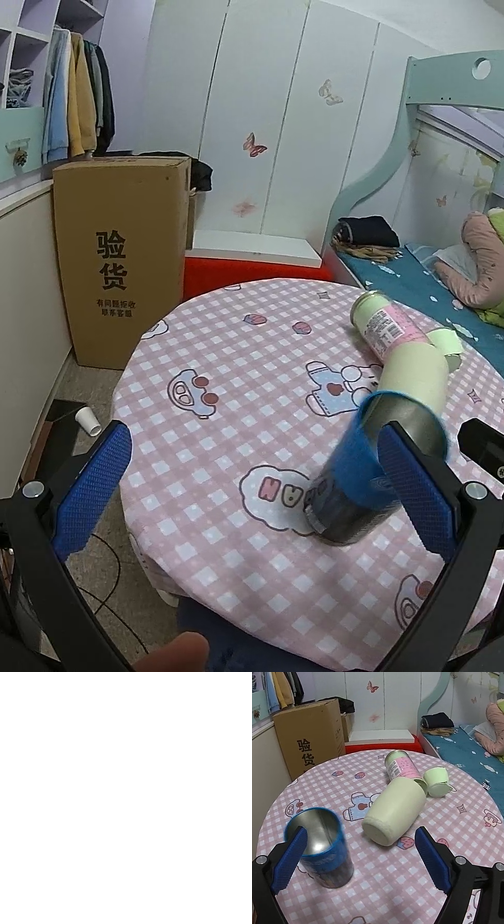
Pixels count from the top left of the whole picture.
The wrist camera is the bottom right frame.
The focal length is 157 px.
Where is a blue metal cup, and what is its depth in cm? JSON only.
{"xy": [325, 851], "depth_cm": 14.1}
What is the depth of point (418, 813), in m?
0.258
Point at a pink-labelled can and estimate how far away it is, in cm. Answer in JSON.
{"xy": [401, 768], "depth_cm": 32.5}
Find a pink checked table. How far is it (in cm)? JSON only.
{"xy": [386, 889], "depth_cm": 19.4}
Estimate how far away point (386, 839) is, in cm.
22.6
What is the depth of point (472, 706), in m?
1.371
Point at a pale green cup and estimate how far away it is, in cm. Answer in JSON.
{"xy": [396, 813], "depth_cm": 23.1}
